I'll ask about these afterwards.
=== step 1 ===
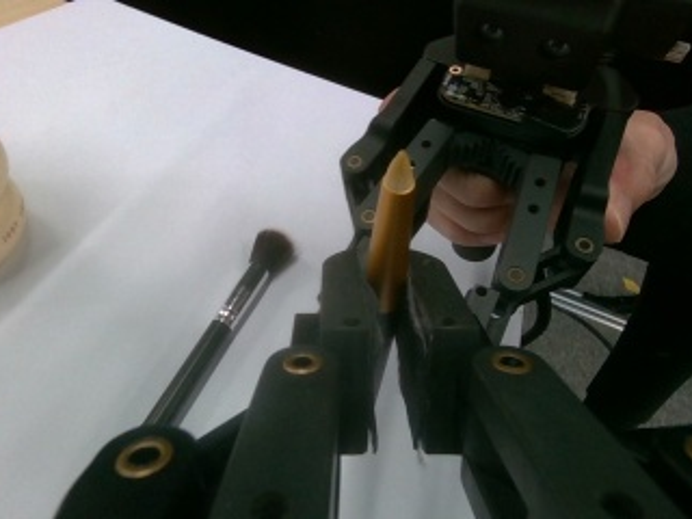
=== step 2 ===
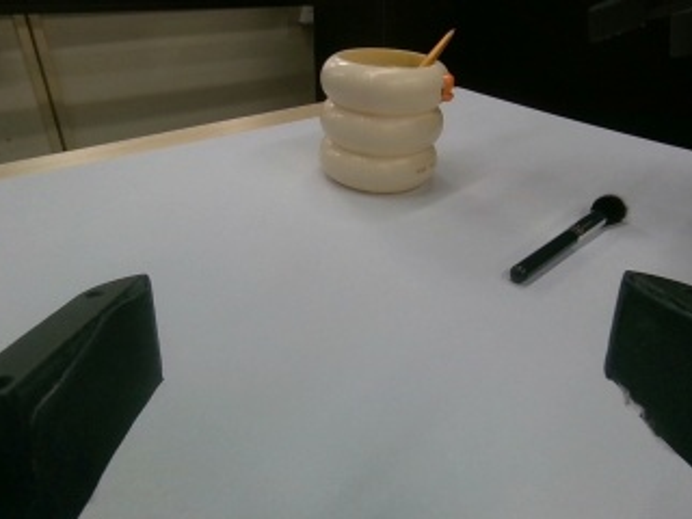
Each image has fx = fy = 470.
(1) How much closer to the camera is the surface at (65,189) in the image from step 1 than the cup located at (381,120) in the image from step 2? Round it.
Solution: 5 cm
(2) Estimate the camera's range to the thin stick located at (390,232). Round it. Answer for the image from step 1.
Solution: 9 cm
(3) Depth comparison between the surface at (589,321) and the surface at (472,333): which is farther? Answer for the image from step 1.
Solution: the surface at (589,321)
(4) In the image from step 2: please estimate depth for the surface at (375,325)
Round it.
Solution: 26 cm
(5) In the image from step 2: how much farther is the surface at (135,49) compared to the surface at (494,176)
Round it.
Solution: 96 cm
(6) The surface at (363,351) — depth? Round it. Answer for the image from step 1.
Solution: 8 cm
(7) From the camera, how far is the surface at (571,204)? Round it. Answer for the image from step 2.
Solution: 40 cm
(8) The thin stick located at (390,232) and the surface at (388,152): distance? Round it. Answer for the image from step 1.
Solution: 9 cm
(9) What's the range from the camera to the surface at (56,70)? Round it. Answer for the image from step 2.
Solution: 128 cm
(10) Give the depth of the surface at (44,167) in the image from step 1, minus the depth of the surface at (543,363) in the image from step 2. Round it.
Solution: 7 cm
